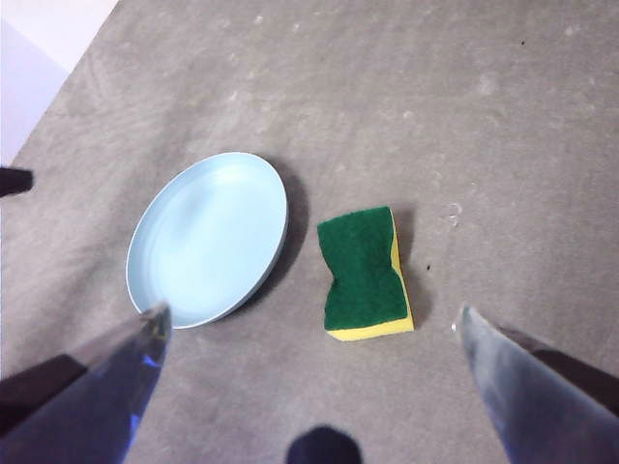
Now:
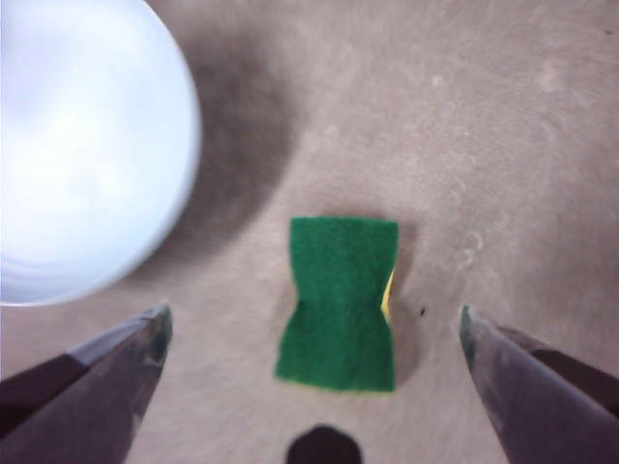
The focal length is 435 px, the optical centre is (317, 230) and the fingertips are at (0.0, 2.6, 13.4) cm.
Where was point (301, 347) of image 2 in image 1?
[338, 303]
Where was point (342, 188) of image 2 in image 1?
[355, 202]
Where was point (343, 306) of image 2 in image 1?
[361, 269]
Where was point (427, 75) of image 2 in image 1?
[398, 113]
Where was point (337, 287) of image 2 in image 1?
[354, 258]
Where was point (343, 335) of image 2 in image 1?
[365, 287]
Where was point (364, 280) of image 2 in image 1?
[373, 249]
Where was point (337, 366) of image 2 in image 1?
[364, 308]
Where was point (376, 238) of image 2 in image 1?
[375, 219]
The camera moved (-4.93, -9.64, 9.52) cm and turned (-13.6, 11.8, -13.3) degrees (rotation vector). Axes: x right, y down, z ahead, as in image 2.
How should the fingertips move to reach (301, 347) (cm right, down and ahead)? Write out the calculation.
In image 1: (338, 303)
Lens distortion: small
Corrected for the turn = (338, 303) rotated by (13.6, -11.8, 13.3) degrees = (243, 192)
Parallax in y = 192 − 347 = -155 px
Pixels from centre = 192 − 230 = -38 px
Depth = (focal length × move down − pixels from centre × move ahead) / parallax = (435 × (-9.64) − (-38) × 9.52) / (-155) = (-4193.4 − (-361.76)) / (-155) = -3831.64 / (-155) = 24.7 cm
Right of the camera = (x − centre x) × depth / focal length = (301 − 317) × 24.7 / 435 = -0.9 cm
Down from the camera = (y − centre y) × depth / focal length = (347 − 230) × 24.7 / 435 = 6.6 cm
From the fingertips = (right, down, depth) − fingertips = (-0.9, 6.6, 24.7) − (0.0, 2.6, 13.4) = (-0.9, 4.0, 11.3) cm
Would closing now pinch that exact spot? no
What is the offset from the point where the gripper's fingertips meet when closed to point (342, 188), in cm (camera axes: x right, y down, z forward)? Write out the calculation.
In image 1: (355, 202)
Lens distortion: small
Corrected for the turn = (355, 202) rotated by (13.6, -11.8, 13.3) degrees = (283, 95)
Parallax in y = 95 − 188 = -93 px
Pixels from centre = 95 − 230 = -135 px
Depth = (focal length × move down − pixels from centre × move ahead) / parallax = (435 × (-9.64) − (-135) × 9.52) / (-93) = (-4193.4 − (-1285.2)) / (-93) = -2908.2 / (-93) = 31.3 cm
Right of the camera = (x − centre x) × depth / focal length = (342 − 317) × 31.3 / 435 = 1.8 cm
Down from the camera = (y − centre y) × depth / focal length = (188 − 230) × 31.3 / 435 = -3.0 cm
From the fingertips = (right, down, depth) − fingertips = (1.8, -3.0, 31.3) − (0.0, 2.6, 13.4) = (1.8, -5.6, 17.9) cm
Would closing now pinch that exact spot? no
